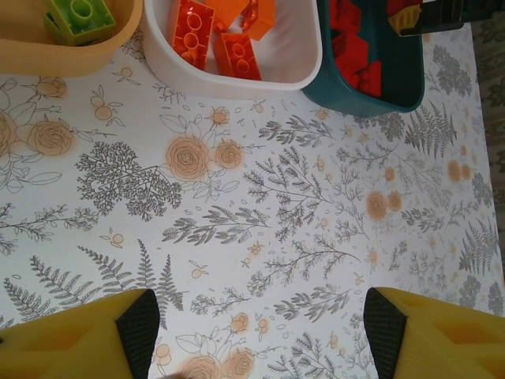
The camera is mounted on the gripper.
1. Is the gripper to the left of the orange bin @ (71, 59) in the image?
no
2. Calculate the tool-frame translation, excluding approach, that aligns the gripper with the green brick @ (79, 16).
left 4.7 inches and up 3.4 inches
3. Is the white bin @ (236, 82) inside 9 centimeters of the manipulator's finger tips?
no
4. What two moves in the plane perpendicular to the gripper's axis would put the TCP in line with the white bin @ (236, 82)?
left 0.7 inches and up 1.7 inches
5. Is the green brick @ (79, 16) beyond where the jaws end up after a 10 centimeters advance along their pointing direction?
yes
